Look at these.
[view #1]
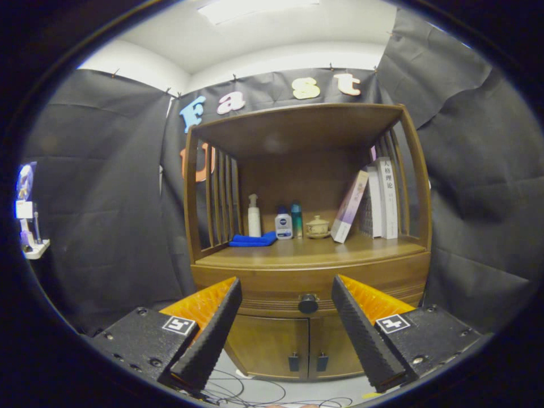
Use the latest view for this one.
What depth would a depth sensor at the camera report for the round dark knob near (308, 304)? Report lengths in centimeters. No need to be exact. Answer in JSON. {"result_cm": 28}
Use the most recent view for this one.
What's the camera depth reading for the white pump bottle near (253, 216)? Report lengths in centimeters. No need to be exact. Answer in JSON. {"result_cm": 68}
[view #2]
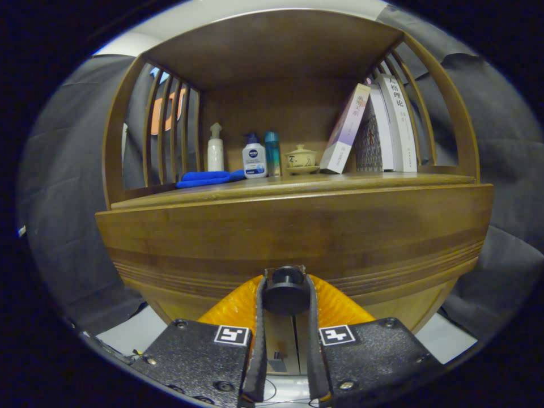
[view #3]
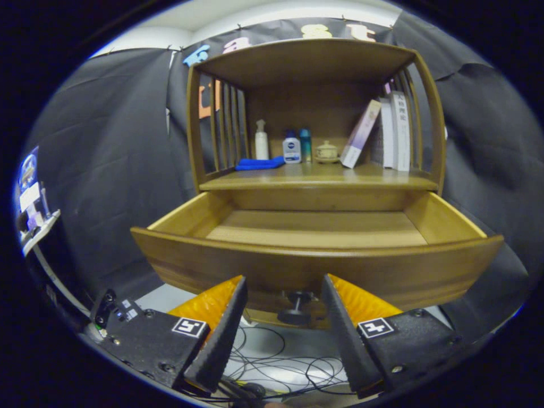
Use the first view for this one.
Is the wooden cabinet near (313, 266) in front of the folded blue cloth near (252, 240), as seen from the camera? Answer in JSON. {"result": true}
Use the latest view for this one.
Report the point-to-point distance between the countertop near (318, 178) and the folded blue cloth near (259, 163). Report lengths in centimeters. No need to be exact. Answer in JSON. {"result_cm": 26}
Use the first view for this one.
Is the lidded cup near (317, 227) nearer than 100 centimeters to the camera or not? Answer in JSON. {"result": true}
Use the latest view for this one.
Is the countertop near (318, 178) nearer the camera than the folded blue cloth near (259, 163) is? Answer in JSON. {"result": true}
